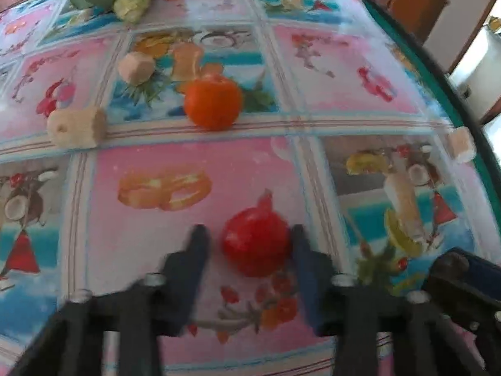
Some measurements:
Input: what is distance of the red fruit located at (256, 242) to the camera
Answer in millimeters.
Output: 104 millimeters
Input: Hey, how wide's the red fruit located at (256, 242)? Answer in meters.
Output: 0.032 meters
